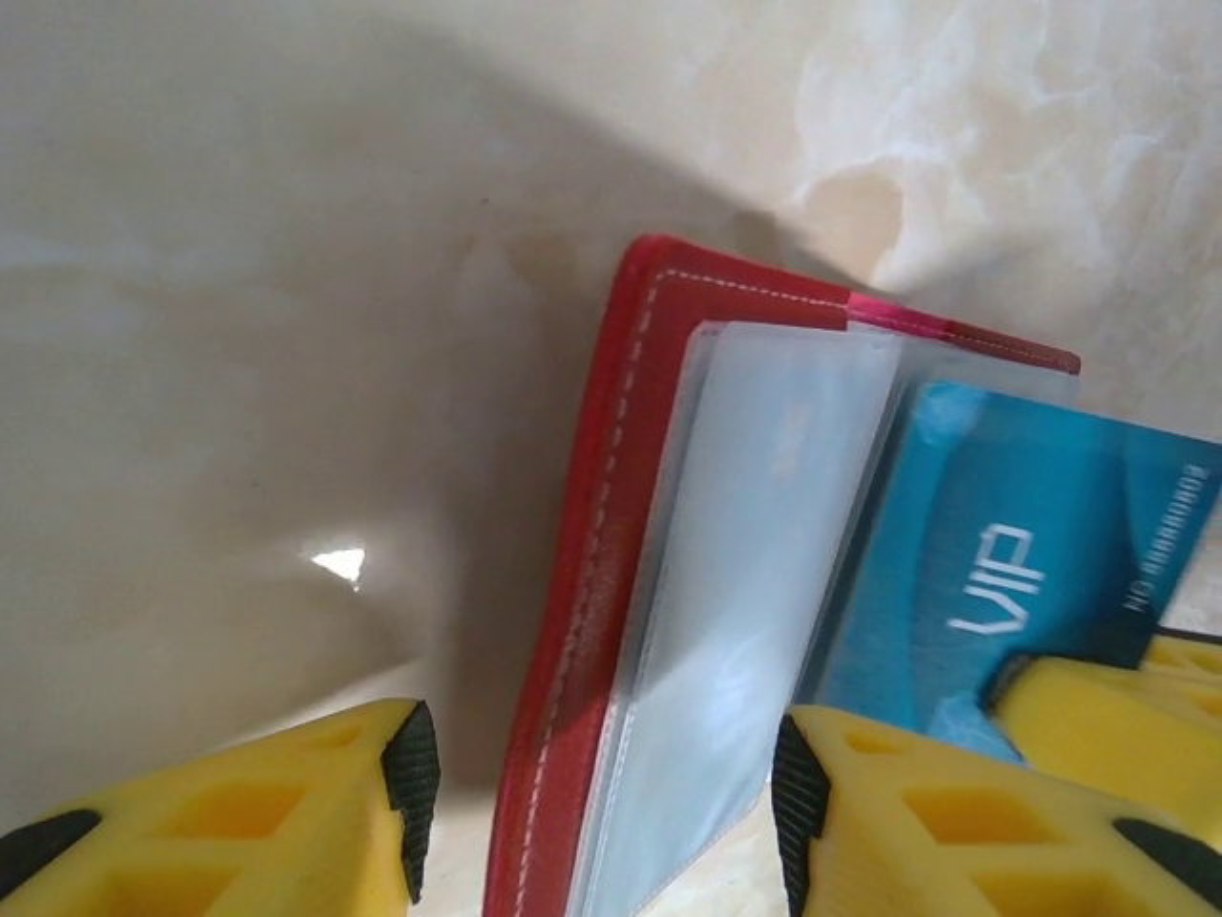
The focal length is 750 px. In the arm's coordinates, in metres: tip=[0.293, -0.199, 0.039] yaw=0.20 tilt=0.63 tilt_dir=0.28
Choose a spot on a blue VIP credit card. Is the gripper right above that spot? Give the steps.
Blue VIP credit card: at (1012, 554)
Spot straight below the gripper: (604, 739)
Offset right in the picture ≈ 0.084 m
Offset up in the picture ≈ 0.001 m
Picture right, in the arm's axes = (cos(yaw), sin(yaw)) = (cos(0.20), sin(0.20)) = (0.980, 0.199)
Picture up, in the arm's axes = (-sin(yaw), cos(yaw)) = (-0.199, 0.980)
Move = offset right × picture right + offset up × picture up = 0.084 × (0.980, 0.199) + 0.001 × (-0.199, 0.980) = (0.082, 0.018) m
New position = tip + move = (0.293, -0.199) + (0.082, 0.018) = (0.375, -0.181) m
Distance to move = √(0.082² + 0.018²) = 0.084 m
Lined up (within 0.02 m)? 0.084 ≥ 0.02, so no
